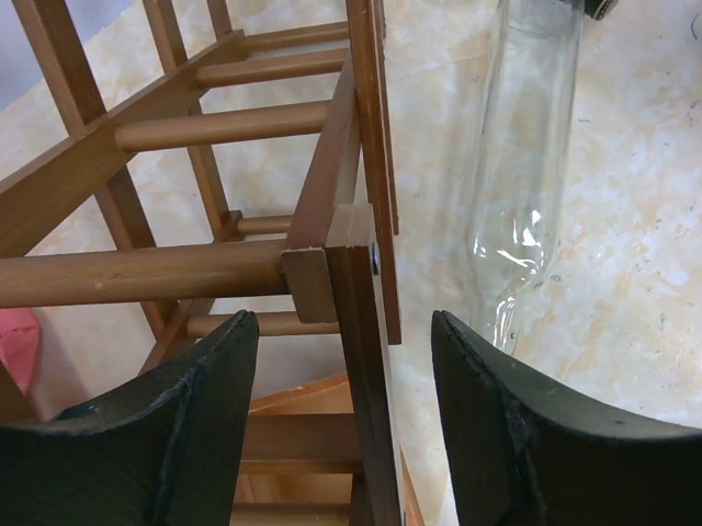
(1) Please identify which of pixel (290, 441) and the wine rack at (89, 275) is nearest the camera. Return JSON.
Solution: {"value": "wine rack at (89, 275)"}
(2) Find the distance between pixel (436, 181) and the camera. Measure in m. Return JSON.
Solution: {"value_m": 0.342}
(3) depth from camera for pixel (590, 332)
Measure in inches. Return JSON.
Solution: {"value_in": 12.1}
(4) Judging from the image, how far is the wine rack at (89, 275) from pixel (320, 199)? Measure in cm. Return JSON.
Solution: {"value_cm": 5.3}
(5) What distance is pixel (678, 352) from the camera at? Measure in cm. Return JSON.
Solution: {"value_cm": 29.7}
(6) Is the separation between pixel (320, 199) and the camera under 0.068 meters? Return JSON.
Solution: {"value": false}
